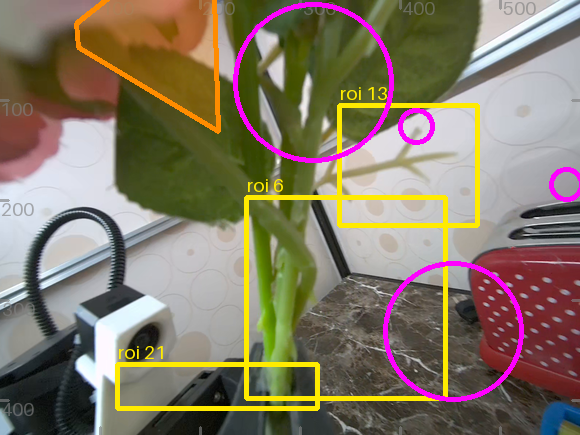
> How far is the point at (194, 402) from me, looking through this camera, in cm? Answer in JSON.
{"answer_cm": 15.6}
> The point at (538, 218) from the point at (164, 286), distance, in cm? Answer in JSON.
{"answer_cm": 74.2}
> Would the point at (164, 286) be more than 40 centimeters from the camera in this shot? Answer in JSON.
{"answer": true}
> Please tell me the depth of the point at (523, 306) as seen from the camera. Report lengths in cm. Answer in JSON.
{"answer_cm": 32.2}
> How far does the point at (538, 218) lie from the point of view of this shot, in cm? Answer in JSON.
{"answer_cm": 35.8}
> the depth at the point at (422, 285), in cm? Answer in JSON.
{"answer_cm": 66.6}
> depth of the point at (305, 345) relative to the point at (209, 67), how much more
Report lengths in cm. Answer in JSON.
{"answer_cm": 56.6}
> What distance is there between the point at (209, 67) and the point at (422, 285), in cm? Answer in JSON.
{"answer_cm": 73.8}
